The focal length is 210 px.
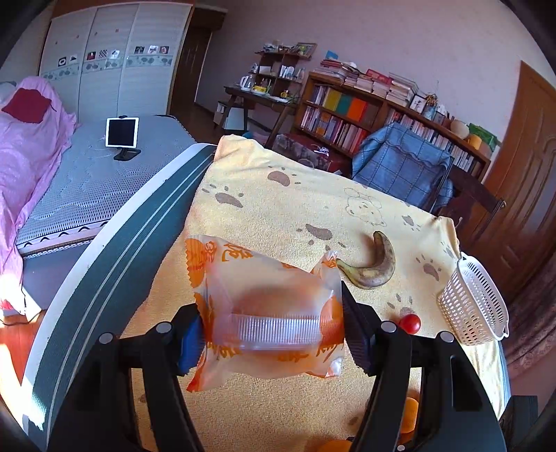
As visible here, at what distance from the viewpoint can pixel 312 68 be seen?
5.813 feet

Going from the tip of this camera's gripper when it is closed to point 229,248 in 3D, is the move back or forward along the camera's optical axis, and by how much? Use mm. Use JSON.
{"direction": "back", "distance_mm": 28}

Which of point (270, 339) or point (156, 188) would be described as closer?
point (270, 339)

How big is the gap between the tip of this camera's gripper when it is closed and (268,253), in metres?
0.12

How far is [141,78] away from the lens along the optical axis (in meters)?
2.08

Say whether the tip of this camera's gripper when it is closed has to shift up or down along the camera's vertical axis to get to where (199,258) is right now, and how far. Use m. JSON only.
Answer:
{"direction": "up", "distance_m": 0.021}

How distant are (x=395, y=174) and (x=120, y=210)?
1.32 metres

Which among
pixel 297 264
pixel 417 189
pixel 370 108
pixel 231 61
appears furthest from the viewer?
pixel 231 61

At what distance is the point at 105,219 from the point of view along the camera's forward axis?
1.993ft

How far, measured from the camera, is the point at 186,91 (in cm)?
404.8

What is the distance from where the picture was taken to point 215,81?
11.404ft

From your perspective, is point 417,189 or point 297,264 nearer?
point 297,264

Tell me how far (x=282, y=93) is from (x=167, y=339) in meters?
2.61

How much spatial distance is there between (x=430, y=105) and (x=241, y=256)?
1581mm

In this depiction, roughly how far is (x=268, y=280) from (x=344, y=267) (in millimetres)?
194

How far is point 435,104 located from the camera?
0.92 metres

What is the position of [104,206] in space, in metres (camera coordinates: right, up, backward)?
(-0.685, 0.093, -0.650)

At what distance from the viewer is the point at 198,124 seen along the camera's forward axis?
2.95 metres

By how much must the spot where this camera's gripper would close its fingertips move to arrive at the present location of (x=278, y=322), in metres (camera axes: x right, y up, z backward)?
(0.001, -0.005, 0.046)

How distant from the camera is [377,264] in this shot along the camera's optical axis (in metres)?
0.27

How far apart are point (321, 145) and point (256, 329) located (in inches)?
68.64

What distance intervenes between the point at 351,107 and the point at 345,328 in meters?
1.82

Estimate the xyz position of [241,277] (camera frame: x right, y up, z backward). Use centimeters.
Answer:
(-1.5, -2.2, -9.4)

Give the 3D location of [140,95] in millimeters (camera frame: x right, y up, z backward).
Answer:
(-2028, 1997, -2242)

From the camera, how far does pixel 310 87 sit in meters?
1.65

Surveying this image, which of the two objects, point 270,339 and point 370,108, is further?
point 370,108

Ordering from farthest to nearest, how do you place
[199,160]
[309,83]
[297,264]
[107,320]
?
[309,83] > [199,160] > [297,264] > [107,320]
